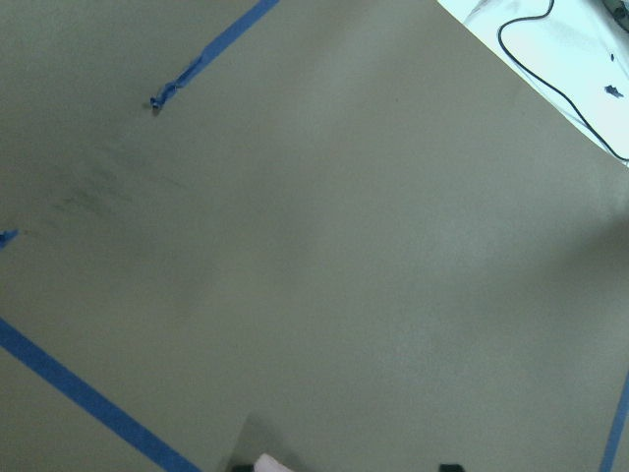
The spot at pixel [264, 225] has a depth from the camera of 0.29 m.
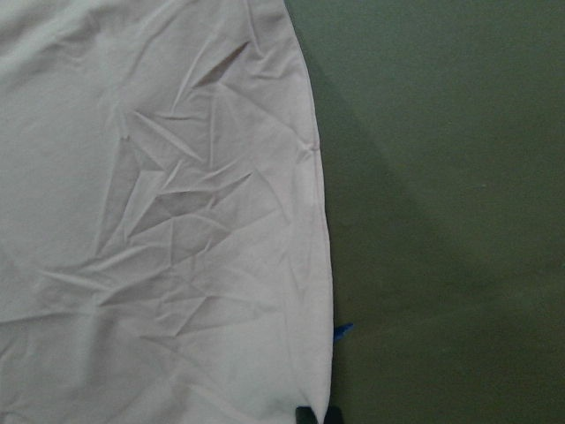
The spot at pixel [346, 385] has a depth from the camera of 0.23 m.
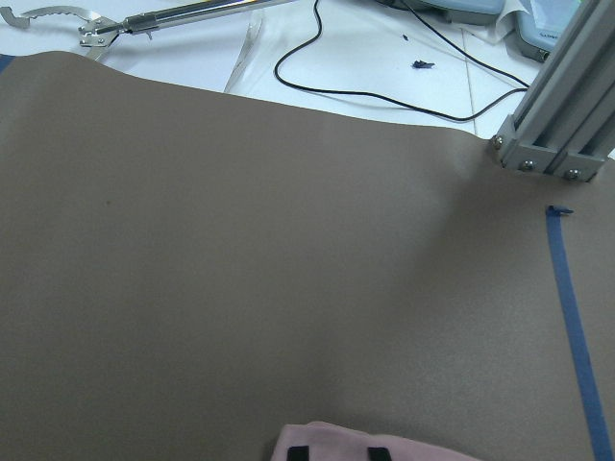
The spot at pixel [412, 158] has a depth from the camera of 0.32 m.
